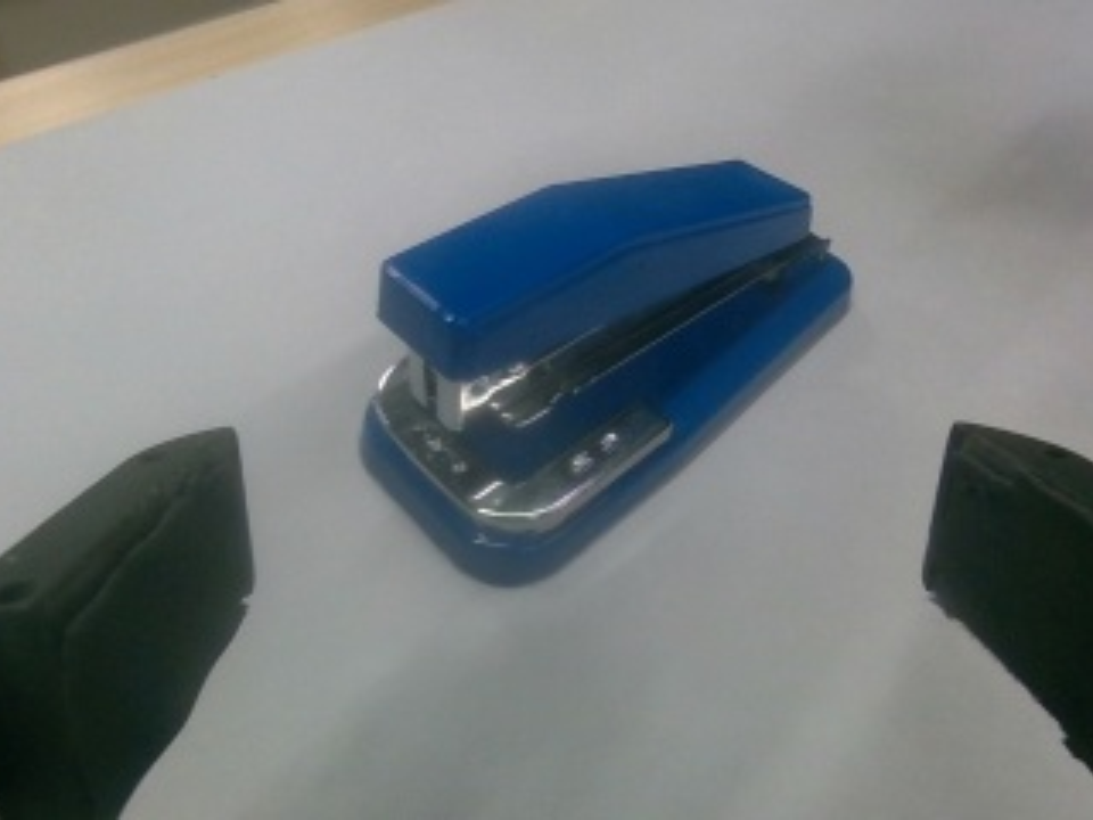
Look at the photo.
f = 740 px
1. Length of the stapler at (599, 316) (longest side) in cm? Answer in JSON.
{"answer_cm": 11.4}
